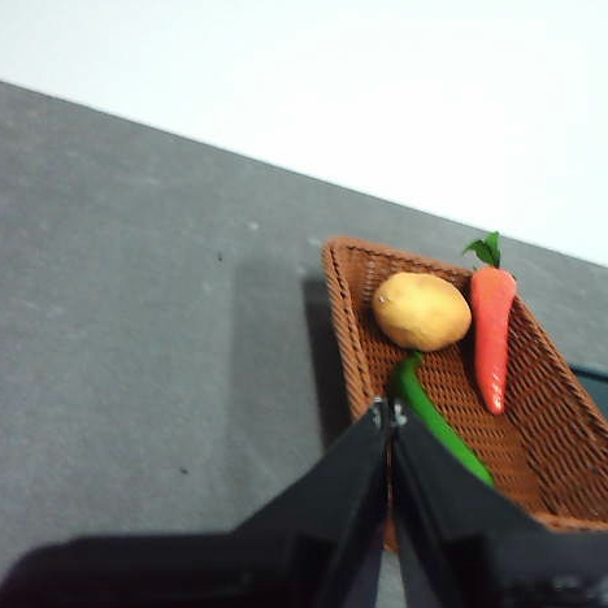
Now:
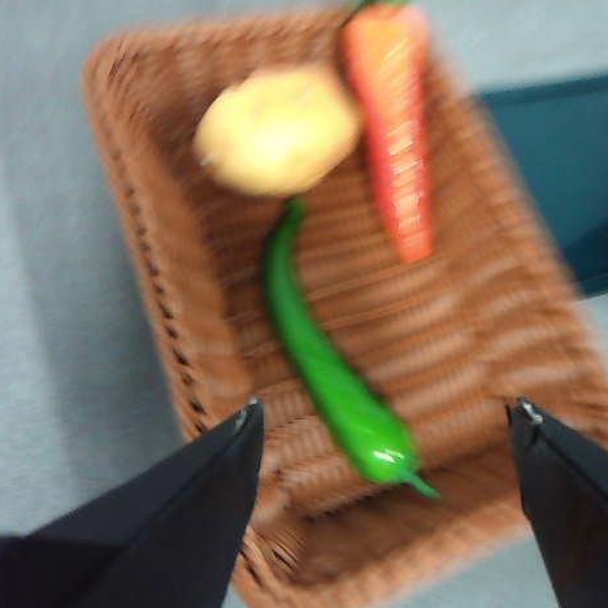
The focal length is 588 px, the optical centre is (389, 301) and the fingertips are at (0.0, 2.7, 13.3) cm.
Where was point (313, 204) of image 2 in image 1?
[429, 365]
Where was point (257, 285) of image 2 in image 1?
[388, 387]
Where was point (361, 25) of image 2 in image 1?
[484, 273]
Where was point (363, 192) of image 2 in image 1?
[463, 371]
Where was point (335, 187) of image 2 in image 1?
[444, 363]
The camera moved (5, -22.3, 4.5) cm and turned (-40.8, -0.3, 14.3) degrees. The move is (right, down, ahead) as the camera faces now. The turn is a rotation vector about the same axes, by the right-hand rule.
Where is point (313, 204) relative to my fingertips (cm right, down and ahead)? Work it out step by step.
In image 1: (429, 365)
Lens distortion: small
With the camera's turn undone = (429, 365) rotated by (40.8, 0.3, -14.3) degrees = (397, -116)
Parallax in y = -116 - 204 = -320 px
Pixels from centre = -116 - 301 = -417 px
Depth = (focal length × move down - pixels from centre × move ahead) / parallax = (588 × (-22.3) - (-417) × 4.5) / (-320) = (-13112.4 - (-1876.5)) / (-320) = -11235.9 / (-320) = 35.1 cm
Right of the camera = (x - centre x) × depth / focal length = (313 - 389) × 35.1 / 588 = -4.5 cm
Down from the camera = (y - centre y) × depth / focal length = (204 - 301) × 35.1 / 588 = -5.8 cm
From the fingertips = (right, down, depth) - fingertips = (-4.5, -5.8, 35.1) - (0.0, 2.7, 13.3) = (-4.5, -8.5, 21.8) cm
Would the fingertips close on that exact spot? no
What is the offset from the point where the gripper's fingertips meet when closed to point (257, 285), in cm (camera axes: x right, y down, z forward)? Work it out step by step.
In image 1: (388, 387)
Lens distortion: small
With the camera's turn undone = (388, 387) rotated by (40.8, 0.3, -14.3) degrees = (356, -71)
Parallax in y = -71 - 285 = -356 px
Pixels from centre = -71 - 301 = -372 px
Depth = (focal length × move down - pixels from centre × move ahead) / parallax = (588 × (-22.3) - (-372) × 4.5) / (-356) = (-13112.4 - (-1674)) / (-356) = -11438.4 / (-356) = 32.1 cm
Right of the camera = (x - centre x) × depth / focal length = (257 - 389) × 32.1 / 588 = -7.2 cm
Down from the camera = (y - centre y) × depth / focal length = (285 - 301) × 32.1 / 588 = -0.9 cm
From the fingertips = (right, down, depth) - fingertips = (-7.2, -0.9, 32.1) - (0.0, 2.7, 13.3) = (-7.2, -3.6, 18.8) cm
Would the fingertips close on that exact spot? no
